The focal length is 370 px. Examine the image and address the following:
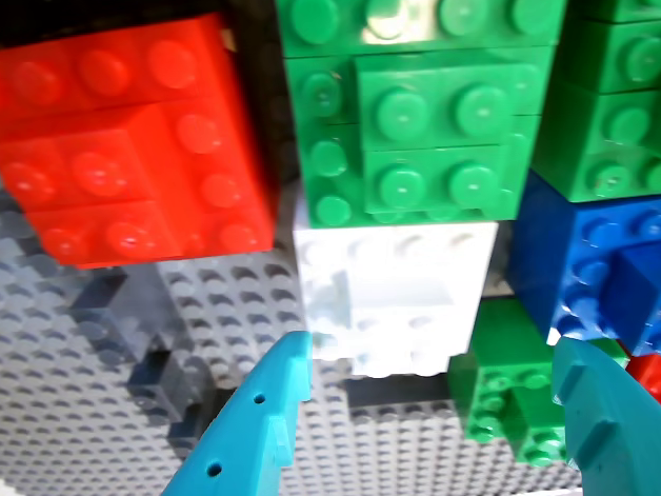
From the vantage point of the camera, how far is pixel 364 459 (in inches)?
5.45

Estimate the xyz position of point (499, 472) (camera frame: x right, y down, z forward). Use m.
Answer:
(0.069, 0.092, 0.151)

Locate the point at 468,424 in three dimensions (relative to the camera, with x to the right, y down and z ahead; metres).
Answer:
(0.034, 0.043, 0.090)

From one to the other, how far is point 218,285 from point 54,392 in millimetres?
69

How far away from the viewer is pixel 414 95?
0.04m

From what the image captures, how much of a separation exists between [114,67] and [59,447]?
14.4cm

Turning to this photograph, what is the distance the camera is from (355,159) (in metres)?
0.05

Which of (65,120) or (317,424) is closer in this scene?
(65,120)

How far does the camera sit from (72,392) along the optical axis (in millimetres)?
110

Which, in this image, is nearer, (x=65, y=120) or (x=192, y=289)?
(x=65, y=120)

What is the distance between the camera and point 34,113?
44 mm

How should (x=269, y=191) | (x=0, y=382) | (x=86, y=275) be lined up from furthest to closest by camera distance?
(x=0, y=382) → (x=86, y=275) → (x=269, y=191)

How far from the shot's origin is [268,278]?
8.8cm

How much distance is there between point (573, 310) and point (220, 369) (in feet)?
0.29

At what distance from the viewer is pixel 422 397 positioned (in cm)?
10.4

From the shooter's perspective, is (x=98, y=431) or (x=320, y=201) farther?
(x=98, y=431)

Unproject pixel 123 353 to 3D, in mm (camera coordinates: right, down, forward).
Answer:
(-40, 20, 72)

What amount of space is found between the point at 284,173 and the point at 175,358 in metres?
0.05

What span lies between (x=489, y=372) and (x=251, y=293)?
0.06m

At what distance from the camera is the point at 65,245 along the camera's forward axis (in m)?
0.04

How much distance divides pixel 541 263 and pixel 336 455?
0.358ft

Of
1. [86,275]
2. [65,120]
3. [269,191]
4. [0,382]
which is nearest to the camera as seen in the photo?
[65,120]

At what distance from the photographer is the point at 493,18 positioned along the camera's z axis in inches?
1.54
